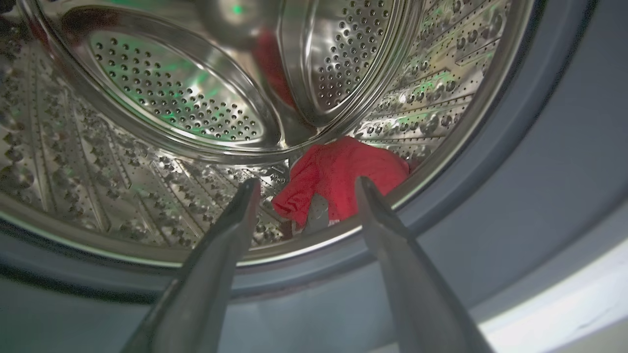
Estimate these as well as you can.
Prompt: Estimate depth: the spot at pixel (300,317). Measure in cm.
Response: About 16.9 centimeters.

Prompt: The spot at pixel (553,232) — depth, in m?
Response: About 0.107 meters.

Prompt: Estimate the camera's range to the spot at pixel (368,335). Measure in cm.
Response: About 14.7 centimeters.

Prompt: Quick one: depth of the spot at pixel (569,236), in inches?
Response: About 4.0 inches.

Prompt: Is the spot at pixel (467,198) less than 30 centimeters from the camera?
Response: Yes.

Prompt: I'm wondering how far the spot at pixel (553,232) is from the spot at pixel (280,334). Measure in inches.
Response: About 6.5 inches.

